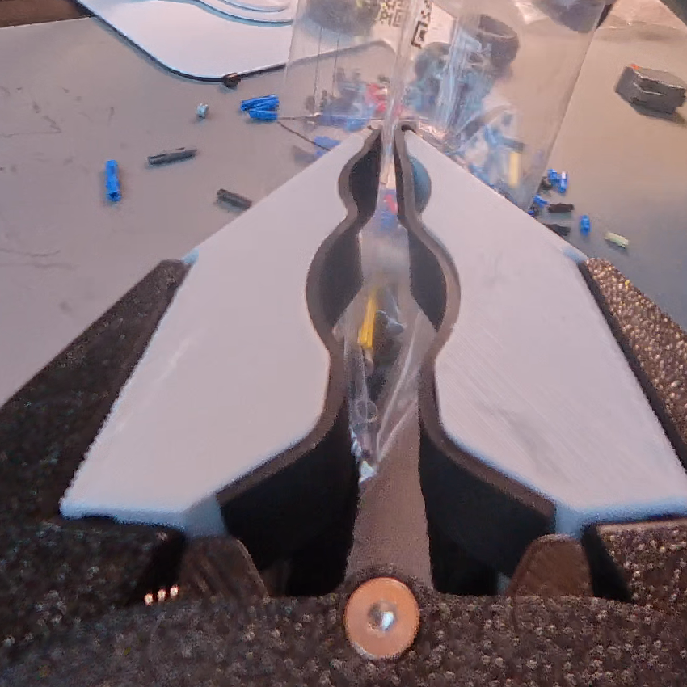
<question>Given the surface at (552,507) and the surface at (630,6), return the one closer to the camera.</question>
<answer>the surface at (552,507)</answer>
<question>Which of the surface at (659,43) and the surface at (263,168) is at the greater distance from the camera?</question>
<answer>the surface at (659,43)</answer>
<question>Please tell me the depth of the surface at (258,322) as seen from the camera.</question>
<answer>8.9 cm</answer>
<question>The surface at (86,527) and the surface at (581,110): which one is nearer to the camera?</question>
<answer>the surface at (86,527)</answer>
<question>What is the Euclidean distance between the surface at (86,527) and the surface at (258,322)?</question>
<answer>3.0 cm</answer>
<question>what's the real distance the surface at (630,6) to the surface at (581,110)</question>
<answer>29.4 cm</answer>
